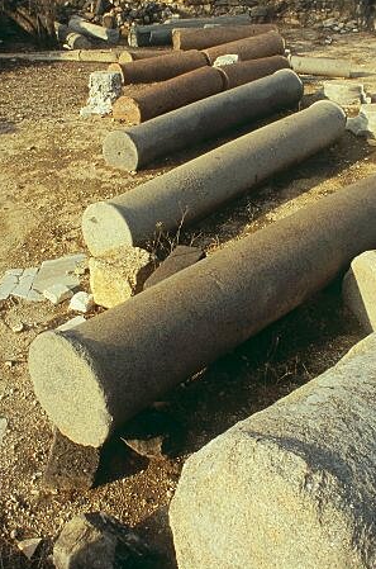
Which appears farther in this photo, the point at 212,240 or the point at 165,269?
the point at 212,240

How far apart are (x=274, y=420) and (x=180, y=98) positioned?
7.28 m

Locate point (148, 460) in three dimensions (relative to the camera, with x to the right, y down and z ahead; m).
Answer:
(-0.23, 1.03, 3.54)

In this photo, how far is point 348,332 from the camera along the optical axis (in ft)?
14.6

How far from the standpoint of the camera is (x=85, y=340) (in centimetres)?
329

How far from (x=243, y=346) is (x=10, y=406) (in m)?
1.63

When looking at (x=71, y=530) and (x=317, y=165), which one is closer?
(x=71, y=530)

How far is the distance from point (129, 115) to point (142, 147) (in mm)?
1368

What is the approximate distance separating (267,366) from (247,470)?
225cm

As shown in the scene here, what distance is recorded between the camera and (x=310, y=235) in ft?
15.0

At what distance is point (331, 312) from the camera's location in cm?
464

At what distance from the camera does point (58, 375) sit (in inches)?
129

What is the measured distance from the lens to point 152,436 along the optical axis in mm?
3424

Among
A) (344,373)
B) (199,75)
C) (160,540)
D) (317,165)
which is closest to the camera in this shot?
(344,373)

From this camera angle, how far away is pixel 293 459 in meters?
1.84

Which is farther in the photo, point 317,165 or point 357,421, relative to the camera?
point 317,165

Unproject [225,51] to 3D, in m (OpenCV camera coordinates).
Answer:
(0.66, -4.10, 10.44)

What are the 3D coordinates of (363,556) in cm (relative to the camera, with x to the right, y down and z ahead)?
(52, 80, 181)

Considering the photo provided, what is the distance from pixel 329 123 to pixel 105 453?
566 centimetres

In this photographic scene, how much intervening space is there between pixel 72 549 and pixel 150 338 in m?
1.18

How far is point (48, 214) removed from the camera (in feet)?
21.1

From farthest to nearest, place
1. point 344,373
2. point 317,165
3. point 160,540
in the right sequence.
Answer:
point 317,165 → point 160,540 → point 344,373

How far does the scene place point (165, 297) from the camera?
3.74 meters
